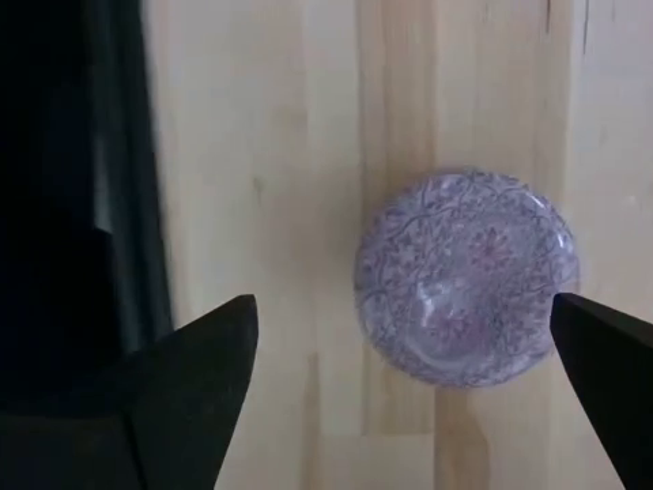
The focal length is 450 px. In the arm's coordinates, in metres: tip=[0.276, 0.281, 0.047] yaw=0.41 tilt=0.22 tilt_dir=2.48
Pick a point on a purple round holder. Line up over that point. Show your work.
Purple round holder: pixel (465, 276)
Going straight down, the gripper lands at: (419, 299)
Gap right in the picture ≈ 0.013 m
Gap up in the picture ≈ 0.007 m
Picture right, in the arm's axes = (cos(yaw), sin(yaw)) = (cos(0.41), sin(0.41)) = (0.917, 0.399)
Picture up, in the arm's axes = (-sin(yaw), cos(yaw)) = (-0.399, 0.917)
Move = gap right × picture right + gap up × picture up = 0.013 × (0.917, 0.399) + 0.007 × (-0.399, 0.917) = (0.009, 0.012) m
New position = tip + move = (0.276, 0.281) + (0.009, 0.012) = (0.285, 0.293) m
Length of the move = √(0.009² + 0.012²) = 0.015 m
Lined up before the move (within 0.02 m)? 0.015 < 0.02, so yes
